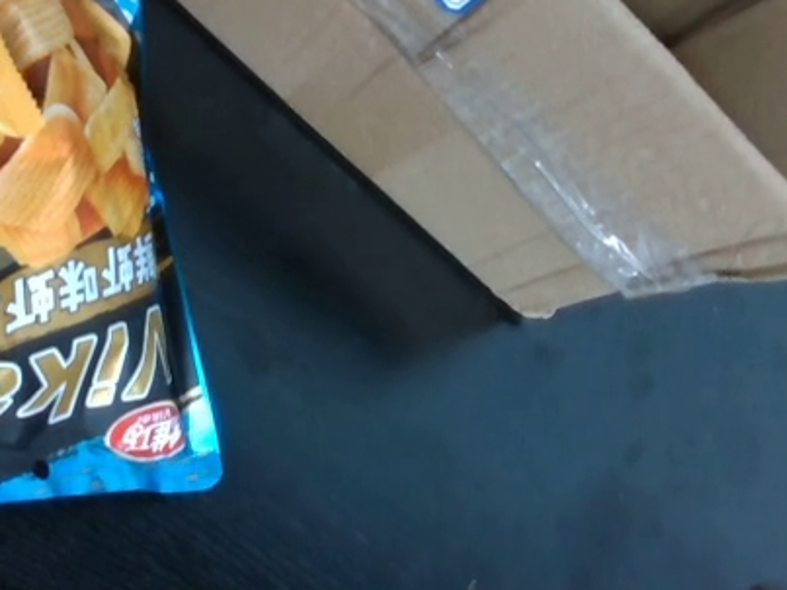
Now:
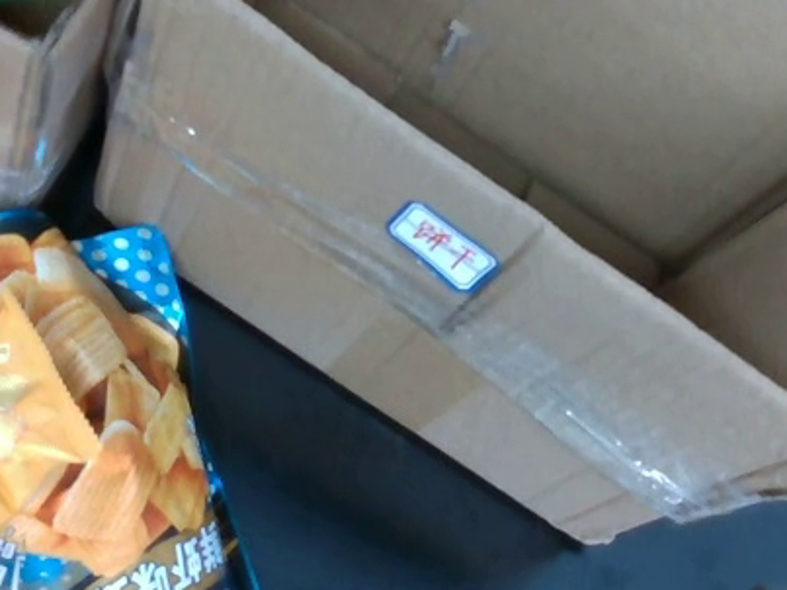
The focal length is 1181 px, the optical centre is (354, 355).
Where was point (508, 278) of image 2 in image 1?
[505, 0]
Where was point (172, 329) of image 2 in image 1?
[125, 21]
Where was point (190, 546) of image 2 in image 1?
[123, 252]
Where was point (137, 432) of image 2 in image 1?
[78, 122]
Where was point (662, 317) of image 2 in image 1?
[662, 65]
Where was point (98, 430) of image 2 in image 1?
[40, 107]
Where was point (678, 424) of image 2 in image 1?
[651, 189]
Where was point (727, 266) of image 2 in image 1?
[720, 46]
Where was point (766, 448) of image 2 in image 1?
[736, 224]
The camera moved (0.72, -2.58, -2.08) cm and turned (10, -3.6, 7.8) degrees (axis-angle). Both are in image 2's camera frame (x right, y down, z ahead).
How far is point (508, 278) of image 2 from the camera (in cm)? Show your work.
In image 1: (505, 0)
Lens distortion: small
With the camera's turn undone = (505, 0) rotated by (-10, 3.6, -7.8) degrees = (539, 192)
Disparity in y = 192 - 278 = -86 px
Pixels from centre = 192 - 355 = -163 px
Depth = (focal length * move down - pixels from centre * move ahead) / disparity = (1181 * (-2.58) - (-163) * (-2.08)) / (-86) = (-3046.98 - 339.04) / (-86) = -3386.02 / (-86) = 39.4 cm
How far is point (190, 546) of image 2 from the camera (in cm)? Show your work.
In image 1: (123, 252)
Lens distortion: small
With the camera's turn undone = (123, 252) rotated by (-10, 3.6, -7.8) degrees = (201, 485)
Disparity in y = 485 - 546 = -61 px
Pixels from centre = 485 - 355 = 130 px
Depth = (focal length * move down - pixels from centre * move ahead) / disparity = (1181 * (-2.58) - 130 * (-2.08)) / (-61) = (-3046.98 - (-270.4)) / (-61) = -2776.58 / (-61) = 45.5 cm
